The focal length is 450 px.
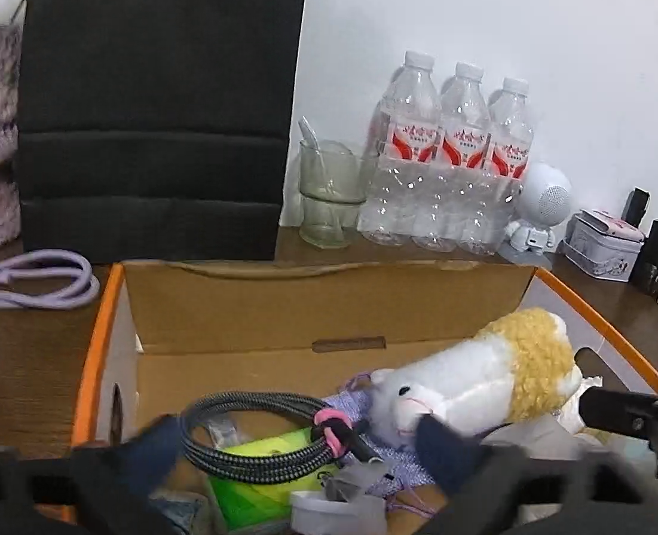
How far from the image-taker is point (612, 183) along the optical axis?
1.956ft

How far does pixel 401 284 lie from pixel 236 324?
121mm

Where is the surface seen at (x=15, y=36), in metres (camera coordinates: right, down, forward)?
(-0.306, -0.245, 0.323)

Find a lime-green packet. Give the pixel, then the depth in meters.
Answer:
(265, 485), 0.180 meters

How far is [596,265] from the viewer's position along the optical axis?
558 mm

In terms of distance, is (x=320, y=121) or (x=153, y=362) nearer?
(x=153, y=362)

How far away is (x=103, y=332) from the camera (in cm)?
19.2

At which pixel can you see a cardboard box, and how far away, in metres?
[331,299], 0.309 metres

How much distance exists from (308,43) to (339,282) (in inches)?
11.72

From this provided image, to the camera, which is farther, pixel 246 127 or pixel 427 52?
pixel 427 52

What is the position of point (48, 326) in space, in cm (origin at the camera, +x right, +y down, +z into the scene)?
(-21.6, 4.1, 29.4)

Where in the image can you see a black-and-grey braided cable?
(253, 437)

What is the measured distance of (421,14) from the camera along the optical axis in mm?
451

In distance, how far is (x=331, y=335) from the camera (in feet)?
1.061

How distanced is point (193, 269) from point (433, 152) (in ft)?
1.033

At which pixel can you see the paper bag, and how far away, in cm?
(164, 90), 34.5 cm

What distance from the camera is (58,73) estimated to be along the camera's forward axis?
311 mm

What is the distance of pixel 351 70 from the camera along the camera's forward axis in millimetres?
473

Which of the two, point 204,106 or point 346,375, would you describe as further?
point 204,106

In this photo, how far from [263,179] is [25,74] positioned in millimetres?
245

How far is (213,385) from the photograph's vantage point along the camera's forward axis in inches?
10.73
